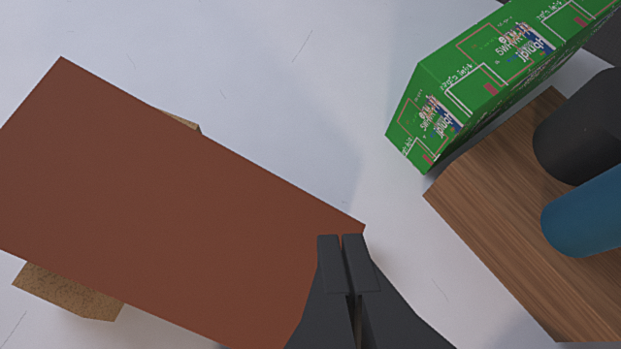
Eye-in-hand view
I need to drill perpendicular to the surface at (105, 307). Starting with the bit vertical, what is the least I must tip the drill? Approximately 90 deg
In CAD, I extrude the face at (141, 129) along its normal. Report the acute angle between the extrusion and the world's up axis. Approximately 21 deg
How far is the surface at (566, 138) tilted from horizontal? Approximately 90 deg
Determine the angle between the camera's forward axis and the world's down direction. Approximately 23 deg
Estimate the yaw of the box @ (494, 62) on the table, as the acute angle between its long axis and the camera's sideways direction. Approximately 38 deg
